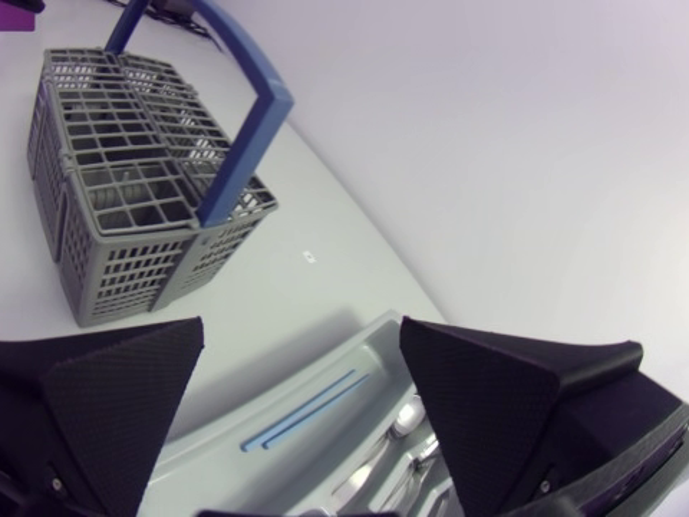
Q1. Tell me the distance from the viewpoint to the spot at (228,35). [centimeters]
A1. About 13.4 cm from the camera.

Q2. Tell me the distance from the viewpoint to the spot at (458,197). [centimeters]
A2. About 60.6 cm from the camera.

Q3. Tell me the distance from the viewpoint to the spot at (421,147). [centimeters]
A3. About 61.4 cm from the camera.

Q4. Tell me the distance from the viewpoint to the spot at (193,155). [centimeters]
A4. About 20.3 cm from the camera.

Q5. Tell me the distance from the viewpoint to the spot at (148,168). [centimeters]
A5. About 16.5 cm from the camera.

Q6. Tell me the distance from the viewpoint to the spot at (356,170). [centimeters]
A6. About 68.5 cm from the camera.

